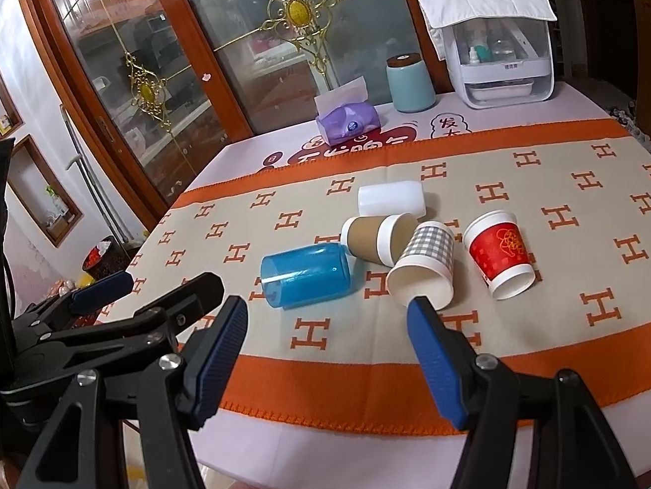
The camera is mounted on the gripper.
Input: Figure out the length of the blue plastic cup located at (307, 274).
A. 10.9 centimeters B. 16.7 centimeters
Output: A
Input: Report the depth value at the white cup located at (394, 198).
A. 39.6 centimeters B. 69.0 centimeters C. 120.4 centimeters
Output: A
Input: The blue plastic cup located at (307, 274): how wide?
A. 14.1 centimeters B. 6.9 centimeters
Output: B
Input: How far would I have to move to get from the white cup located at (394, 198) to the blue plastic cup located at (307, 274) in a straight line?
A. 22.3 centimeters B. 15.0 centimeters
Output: B
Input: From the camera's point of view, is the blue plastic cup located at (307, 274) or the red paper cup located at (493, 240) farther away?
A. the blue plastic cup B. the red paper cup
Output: A
